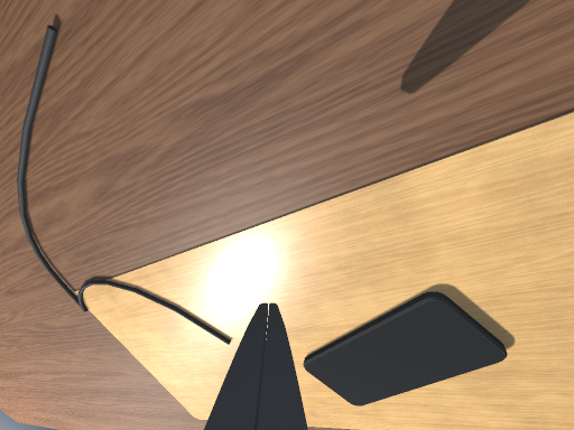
Please estimate how far the phone at (405, 351) lies from the spot at pixel (294, 315). Give it in centimetres. Return JSON. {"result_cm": 8.8}
Distance of the phone at (405, 351) from camera < 10cm? Return JSON. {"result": false}
Compute the depth of the spot at pixel (241, 150) in camera coordinates. Give it in centimetres. Return JSON. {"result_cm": 17.3}
How far would I have to move to get from the spot at pixel (241, 150) to the spot at pixel (30, 196) in a straight line in centimetres? Return JSON. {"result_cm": 23.2}
Guess how far the spot at pixel (44, 317) is from the lens. Give it in centimetres. Return JSON. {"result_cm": 38.9}
Please verify whether the lens is less than 10cm from the spot at pixel (482, 393). Return JSON. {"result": false}
From this vantage point, how far off is the spot at pixel (294, 315) in centimetres? Return JSON. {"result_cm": 23.2}
